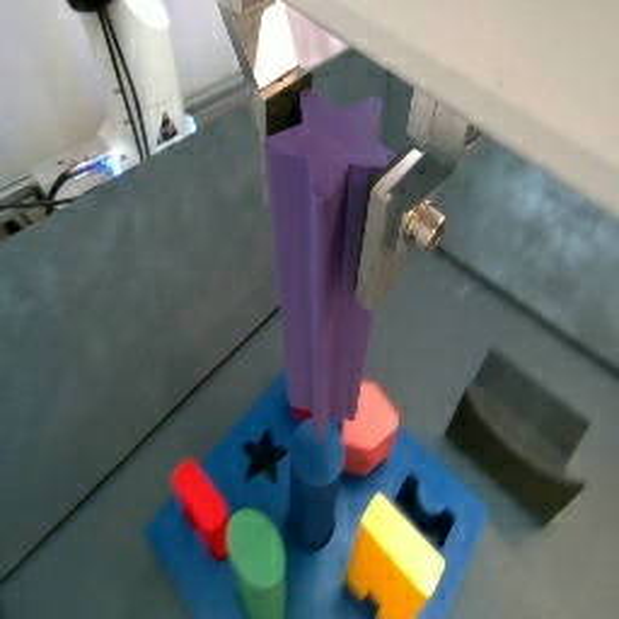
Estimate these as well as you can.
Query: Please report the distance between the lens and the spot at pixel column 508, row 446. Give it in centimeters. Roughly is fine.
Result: 39
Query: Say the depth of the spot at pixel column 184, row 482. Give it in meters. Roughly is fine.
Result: 0.31
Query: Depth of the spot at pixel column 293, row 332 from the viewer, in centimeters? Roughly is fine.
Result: 16
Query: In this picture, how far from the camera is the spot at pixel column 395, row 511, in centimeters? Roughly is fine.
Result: 25
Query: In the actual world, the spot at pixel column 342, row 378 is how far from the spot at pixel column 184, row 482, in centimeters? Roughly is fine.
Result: 19
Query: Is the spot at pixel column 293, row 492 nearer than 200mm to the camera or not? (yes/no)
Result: No
